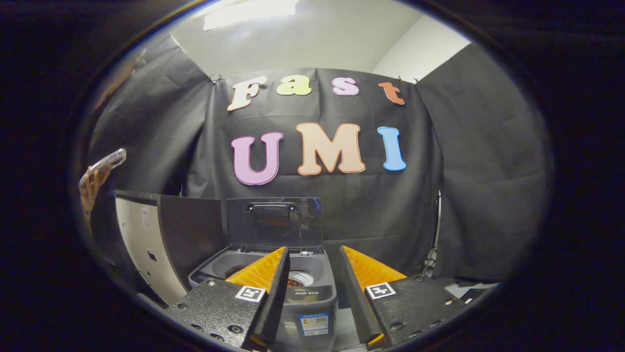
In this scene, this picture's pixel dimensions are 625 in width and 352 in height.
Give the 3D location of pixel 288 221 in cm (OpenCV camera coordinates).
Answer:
(-9.9, 15.7, 54.4)

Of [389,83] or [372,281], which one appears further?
[389,83]

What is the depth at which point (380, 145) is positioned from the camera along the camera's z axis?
2.815 ft

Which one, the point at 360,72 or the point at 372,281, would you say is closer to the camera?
the point at 372,281

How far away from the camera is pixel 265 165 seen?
809 millimetres

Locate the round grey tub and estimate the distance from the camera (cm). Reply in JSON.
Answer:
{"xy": [300, 278], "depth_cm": 45.6}

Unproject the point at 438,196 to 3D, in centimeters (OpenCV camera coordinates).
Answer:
(80.8, 10.6, 84.3)

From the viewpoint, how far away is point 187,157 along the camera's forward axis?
71.3 centimetres

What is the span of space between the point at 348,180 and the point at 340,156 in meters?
0.151

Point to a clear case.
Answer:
(105, 164)

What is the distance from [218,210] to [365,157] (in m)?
0.768

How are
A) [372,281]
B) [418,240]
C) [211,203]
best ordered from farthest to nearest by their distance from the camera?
[418,240], [211,203], [372,281]

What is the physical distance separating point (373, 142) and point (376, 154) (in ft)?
0.282

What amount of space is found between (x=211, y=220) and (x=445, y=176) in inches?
51.80

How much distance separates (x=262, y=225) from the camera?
0.536 meters

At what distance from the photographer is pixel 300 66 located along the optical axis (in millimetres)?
1163

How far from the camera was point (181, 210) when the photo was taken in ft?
1.024

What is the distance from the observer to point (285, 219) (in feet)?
1.776

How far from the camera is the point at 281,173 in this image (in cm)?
80.2
